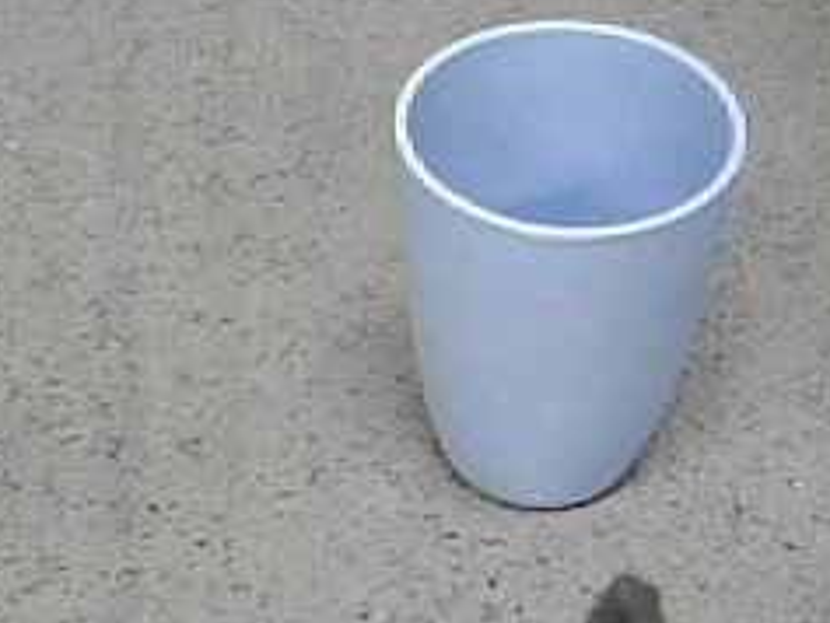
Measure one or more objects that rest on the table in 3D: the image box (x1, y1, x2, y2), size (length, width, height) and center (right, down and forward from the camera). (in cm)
- light blue cup: [396, 21, 746, 508]; [7.7, 7.6, 10.6]; [3.4, -0.3, 42.1] cm

